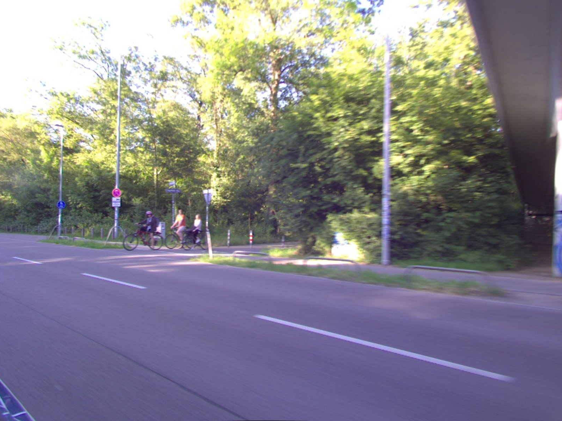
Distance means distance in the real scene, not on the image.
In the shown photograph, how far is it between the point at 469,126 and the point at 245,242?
1340 centimetres

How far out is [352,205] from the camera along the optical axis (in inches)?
555

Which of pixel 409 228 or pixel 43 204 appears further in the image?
pixel 43 204

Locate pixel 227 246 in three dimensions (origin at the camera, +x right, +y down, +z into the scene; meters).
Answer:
(-3.18, 2.03, 20.47)

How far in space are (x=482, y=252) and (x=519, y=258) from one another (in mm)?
1649

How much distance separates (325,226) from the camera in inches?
530

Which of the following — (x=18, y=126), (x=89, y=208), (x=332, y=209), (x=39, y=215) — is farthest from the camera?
(x=18, y=126)

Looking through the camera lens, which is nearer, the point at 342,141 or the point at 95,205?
the point at 342,141

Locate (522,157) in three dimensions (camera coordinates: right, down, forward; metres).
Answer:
(11.20, -2.40, 16.69)

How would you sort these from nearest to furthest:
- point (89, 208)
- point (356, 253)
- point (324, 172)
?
1. point (356, 253)
2. point (324, 172)
3. point (89, 208)

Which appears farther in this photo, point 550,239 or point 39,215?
point 39,215

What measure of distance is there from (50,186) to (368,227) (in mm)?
29659

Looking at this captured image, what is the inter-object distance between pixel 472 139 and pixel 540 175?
5.33 m

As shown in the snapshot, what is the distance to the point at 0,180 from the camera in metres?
38.3

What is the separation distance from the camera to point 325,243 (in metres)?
12.9

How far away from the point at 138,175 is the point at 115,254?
68.3 feet

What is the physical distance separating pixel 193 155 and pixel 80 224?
11.2 m

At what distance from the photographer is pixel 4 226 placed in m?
36.9

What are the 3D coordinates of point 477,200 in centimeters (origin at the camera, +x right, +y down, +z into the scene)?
(659, -33, 1200)

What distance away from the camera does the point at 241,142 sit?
24.8 meters

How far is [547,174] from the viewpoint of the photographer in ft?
61.1

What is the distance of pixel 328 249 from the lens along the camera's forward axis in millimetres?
13111

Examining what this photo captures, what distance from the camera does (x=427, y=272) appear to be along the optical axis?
9.19m
